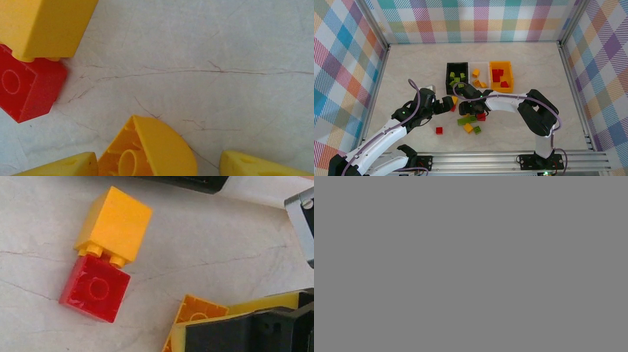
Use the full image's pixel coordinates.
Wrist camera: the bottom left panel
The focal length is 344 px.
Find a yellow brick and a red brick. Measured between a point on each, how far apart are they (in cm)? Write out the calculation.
Yellow brick: at (116, 221), depth: about 20.8 cm
Red brick: at (95, 288), depth: about 20.6 cm
Offset across the image: about 4.2 cm
Depth offset = 20.8 - 20.6 = 0.2 cm
Straight-line distance = sqrt(offset across the image^2 + depth offset^2) = sqrt(4.2^2 + 0.2^2) = 4.2 cm
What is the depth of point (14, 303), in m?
0.20
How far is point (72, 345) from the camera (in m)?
0.21
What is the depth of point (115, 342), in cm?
22.8
